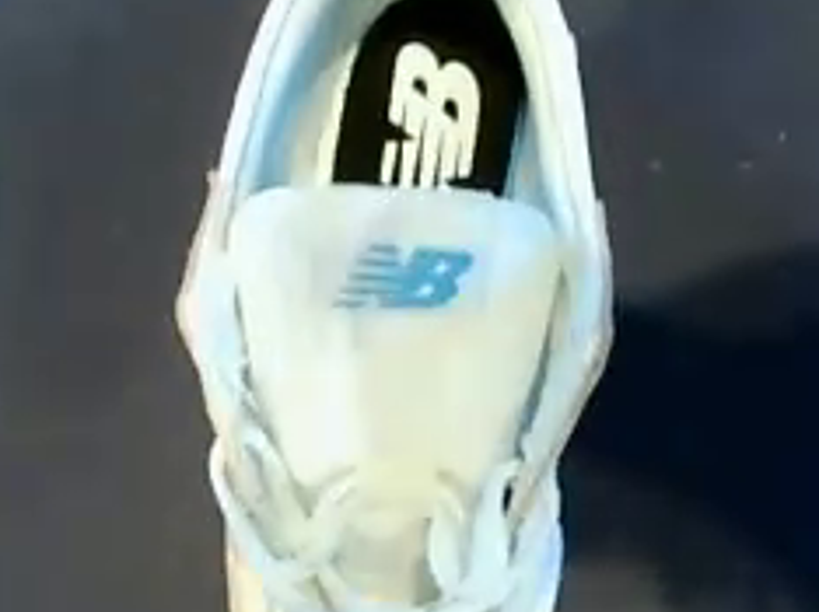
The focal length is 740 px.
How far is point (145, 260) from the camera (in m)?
0.27
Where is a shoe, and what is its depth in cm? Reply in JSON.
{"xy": [397, 278], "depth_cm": 15.3}
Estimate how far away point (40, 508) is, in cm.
28.0
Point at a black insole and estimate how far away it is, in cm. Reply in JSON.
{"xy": [414, 68], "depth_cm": 18.8}
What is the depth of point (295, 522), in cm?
16.4
